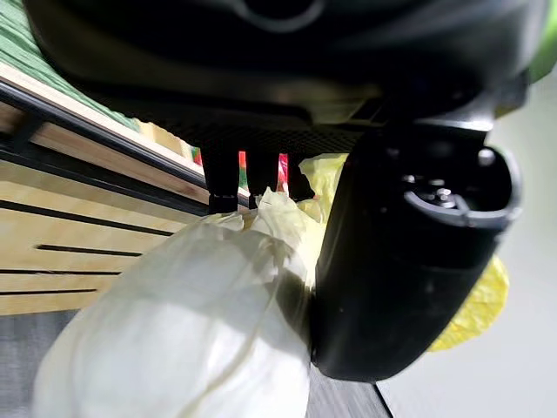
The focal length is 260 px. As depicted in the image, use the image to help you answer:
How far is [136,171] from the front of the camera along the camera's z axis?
34.7 cm

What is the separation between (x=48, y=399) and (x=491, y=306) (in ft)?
0.515

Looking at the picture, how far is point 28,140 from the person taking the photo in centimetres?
25.4

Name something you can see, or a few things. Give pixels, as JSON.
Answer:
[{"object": "cabbage", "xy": [182, 321]}]

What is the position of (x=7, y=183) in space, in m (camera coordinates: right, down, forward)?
(-0.330, -0.041, 0.303)

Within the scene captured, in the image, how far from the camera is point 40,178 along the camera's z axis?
30.8 cm

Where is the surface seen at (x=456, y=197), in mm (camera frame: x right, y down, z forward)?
(32, -4, 52)

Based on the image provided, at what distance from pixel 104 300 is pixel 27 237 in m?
0.453

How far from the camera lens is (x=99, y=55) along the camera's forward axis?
1.75 inches

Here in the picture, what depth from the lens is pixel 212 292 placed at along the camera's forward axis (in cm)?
8.0

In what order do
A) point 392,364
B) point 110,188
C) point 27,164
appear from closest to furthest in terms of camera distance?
point 392,364 → point 27,164 → point 110,188

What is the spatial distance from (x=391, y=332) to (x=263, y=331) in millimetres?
34

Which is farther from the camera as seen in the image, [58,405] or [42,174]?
[42,174]

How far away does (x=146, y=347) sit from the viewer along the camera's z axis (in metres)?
0.071

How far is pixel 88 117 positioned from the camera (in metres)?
0.268

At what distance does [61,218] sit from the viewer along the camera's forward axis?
1.266 feet

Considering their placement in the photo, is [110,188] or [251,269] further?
[110,188]
